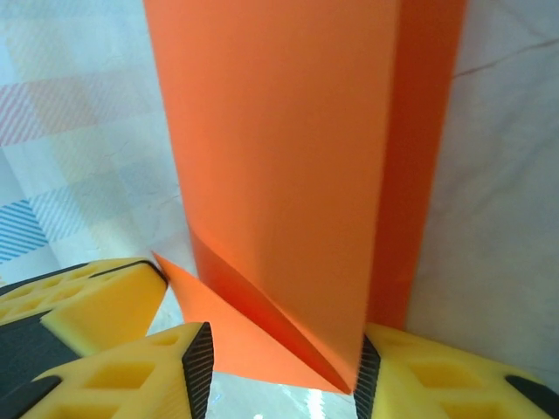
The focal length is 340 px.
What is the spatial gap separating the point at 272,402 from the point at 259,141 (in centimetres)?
13.4

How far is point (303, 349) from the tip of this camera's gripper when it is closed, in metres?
0.017

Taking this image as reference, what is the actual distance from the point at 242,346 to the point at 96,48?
0.137 meters

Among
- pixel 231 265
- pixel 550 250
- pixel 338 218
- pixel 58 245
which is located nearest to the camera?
pixel 550 250

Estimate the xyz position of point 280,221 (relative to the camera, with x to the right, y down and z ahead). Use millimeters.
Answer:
(1, 3, 93)

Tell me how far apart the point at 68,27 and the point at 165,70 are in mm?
84

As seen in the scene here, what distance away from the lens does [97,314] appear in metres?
0.114

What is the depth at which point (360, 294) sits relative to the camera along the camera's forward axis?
0.083 metres

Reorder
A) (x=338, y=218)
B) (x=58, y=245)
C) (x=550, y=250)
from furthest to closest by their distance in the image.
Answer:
1. (x=58, y=245)
2. (x=338, y=218)
3. (x=550, y=250)

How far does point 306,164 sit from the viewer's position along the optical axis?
0.262ft

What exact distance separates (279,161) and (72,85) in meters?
0.157

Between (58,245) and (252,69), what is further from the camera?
(58,245)

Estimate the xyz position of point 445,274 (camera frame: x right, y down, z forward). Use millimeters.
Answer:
(36, 13, 72)

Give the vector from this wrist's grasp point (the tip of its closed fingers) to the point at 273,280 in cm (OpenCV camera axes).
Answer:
(-0.2, -1.4, 1.1)

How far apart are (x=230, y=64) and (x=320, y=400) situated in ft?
0.397

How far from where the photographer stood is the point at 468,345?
0.245ft

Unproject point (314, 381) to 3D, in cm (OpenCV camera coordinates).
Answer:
(1.2, 5.3, 10.7)

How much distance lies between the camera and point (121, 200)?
20.0 centimetres

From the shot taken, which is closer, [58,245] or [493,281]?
[493,281]

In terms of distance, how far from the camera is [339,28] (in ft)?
0.206

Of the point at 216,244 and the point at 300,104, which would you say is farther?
the point at 216,244

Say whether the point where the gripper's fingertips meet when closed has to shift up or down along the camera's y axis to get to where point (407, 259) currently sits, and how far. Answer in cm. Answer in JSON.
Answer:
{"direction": "up", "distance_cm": 2.4}

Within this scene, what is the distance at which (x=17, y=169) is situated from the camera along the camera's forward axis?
1.515 ft

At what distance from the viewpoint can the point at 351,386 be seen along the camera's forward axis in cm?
8.8

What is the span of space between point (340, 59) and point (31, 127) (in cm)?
32.2

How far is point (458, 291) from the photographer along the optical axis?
0.233ft

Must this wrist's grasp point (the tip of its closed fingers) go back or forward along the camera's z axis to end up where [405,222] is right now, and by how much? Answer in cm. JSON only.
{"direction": "back", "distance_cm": 2.1}
